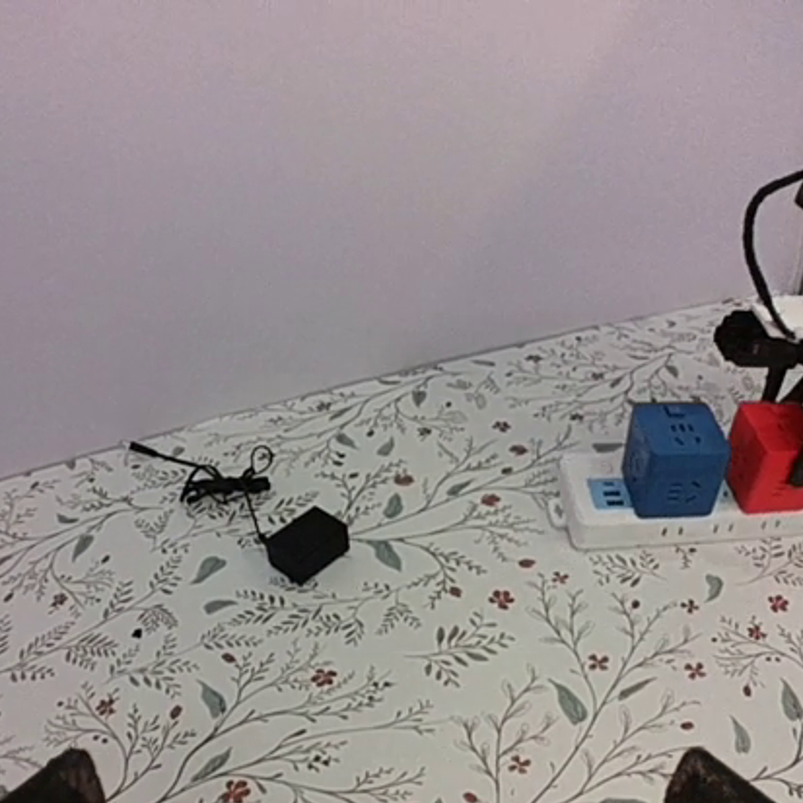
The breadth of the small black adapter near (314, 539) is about 40 mm.
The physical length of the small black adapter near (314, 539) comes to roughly 57 mm.
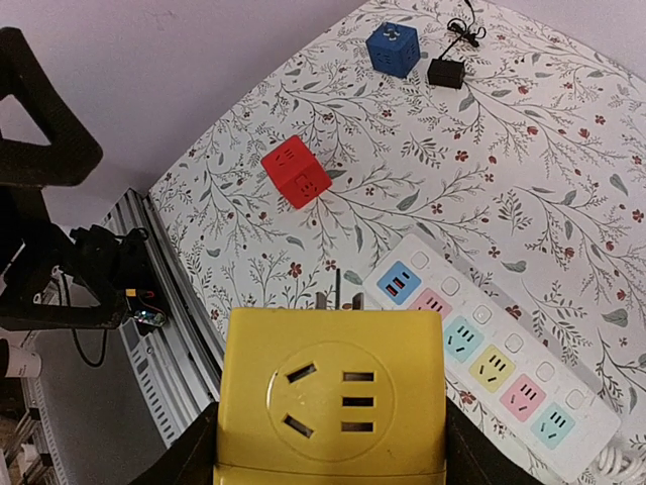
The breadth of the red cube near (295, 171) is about 56 mm.
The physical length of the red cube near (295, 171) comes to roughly 80 mm.
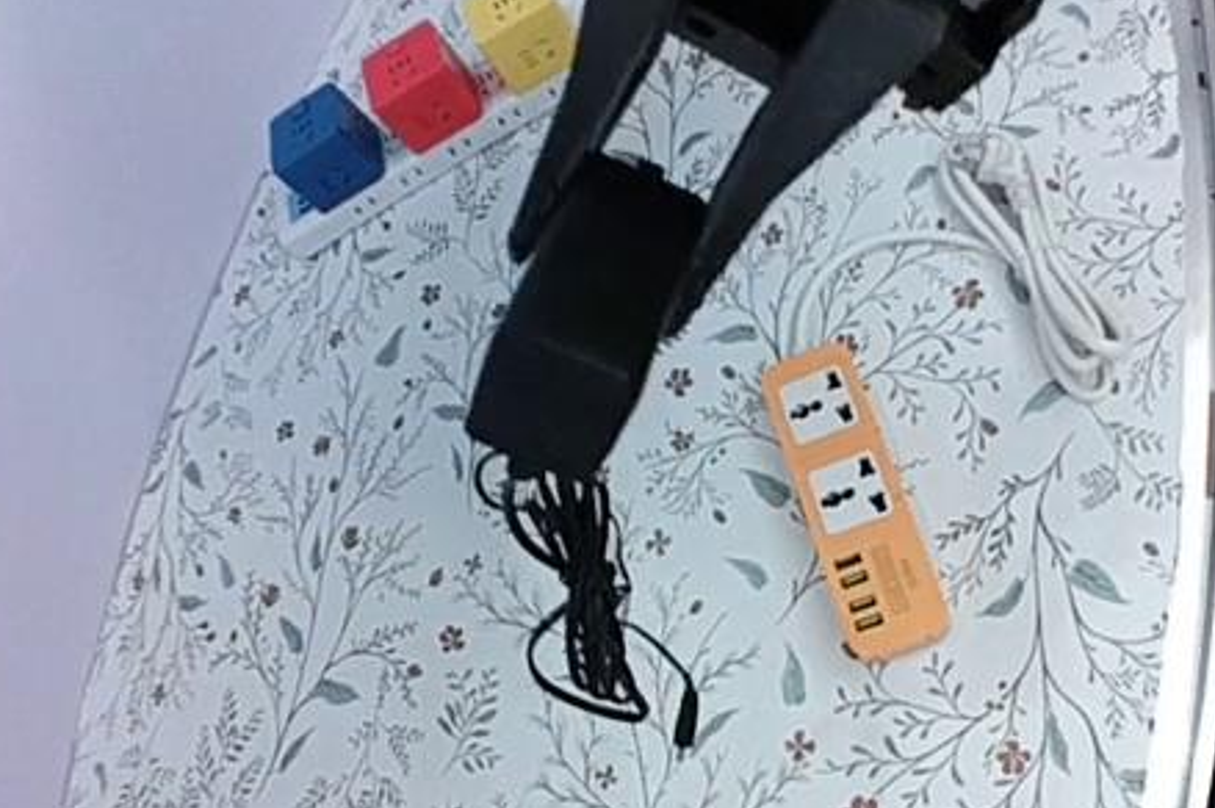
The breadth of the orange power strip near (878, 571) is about 49 mm.
